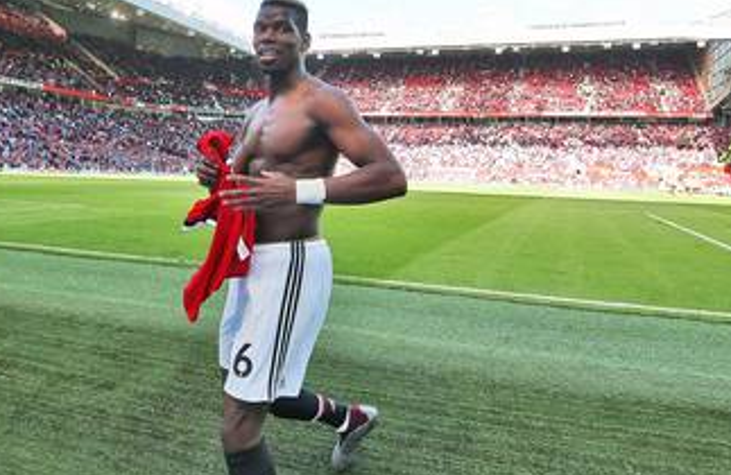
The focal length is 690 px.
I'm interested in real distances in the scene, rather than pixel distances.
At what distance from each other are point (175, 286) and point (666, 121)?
196 feet

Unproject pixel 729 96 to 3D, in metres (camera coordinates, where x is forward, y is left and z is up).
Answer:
(51.96, -26.42, 10.47)

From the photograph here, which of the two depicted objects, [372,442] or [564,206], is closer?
[372,442]

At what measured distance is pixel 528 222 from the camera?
16.5 meters

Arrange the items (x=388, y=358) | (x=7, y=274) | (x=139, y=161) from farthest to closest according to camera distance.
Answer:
(x=139, y=161) → (x=7, y=274) → (x=388, y=358)

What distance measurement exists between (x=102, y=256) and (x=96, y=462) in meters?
5.36

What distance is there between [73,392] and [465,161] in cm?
5692

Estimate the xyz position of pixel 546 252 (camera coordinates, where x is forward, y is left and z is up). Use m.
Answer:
(10.98, -2.77, -0.20)

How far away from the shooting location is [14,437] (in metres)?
3.18

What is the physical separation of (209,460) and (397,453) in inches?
32.0

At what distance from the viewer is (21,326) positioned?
13.4 ft

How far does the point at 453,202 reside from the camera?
2392cm

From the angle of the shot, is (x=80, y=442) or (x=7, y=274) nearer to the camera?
(x=80, y=442)

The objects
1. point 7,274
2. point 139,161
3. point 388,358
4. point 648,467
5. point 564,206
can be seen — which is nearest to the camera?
point 648,467

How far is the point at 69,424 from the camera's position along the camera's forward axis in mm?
3265

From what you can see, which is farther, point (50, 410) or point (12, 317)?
point (12, 317)

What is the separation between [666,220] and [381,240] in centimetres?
1053

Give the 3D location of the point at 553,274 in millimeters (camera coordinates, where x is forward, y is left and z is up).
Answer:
(8637, -2252, -430)

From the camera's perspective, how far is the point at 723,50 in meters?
50.1

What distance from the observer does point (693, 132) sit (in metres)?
56.8

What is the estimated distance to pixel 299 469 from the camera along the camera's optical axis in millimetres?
3016

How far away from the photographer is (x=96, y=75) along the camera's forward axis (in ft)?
184

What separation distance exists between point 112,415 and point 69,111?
54075 mm
